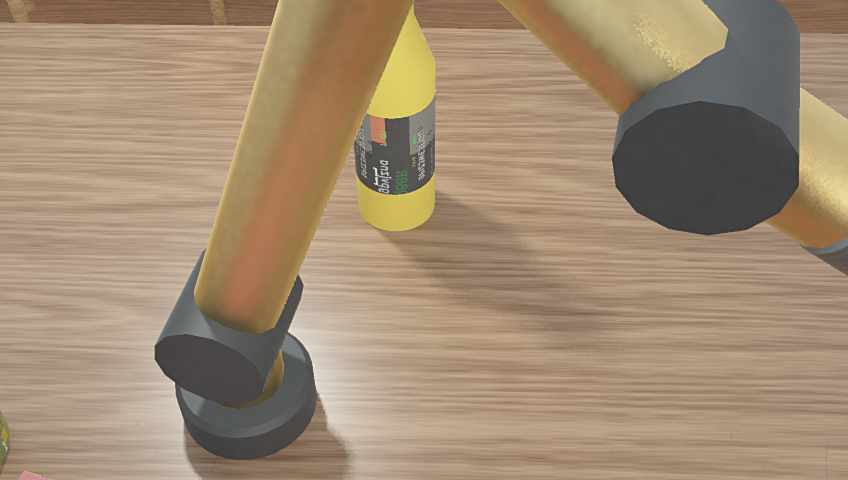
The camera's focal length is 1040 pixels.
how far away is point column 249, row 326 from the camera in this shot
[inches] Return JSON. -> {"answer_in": 23.1}
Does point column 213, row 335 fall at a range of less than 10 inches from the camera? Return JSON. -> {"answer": false}
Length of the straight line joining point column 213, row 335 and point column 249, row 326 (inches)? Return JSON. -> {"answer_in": 0.8}
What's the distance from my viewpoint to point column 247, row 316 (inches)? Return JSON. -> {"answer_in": 22.7}
